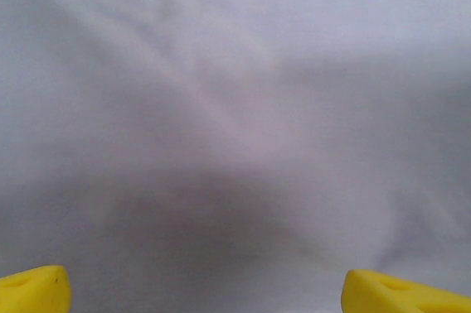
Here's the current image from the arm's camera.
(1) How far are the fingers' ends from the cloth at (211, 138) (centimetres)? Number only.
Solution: 9.3
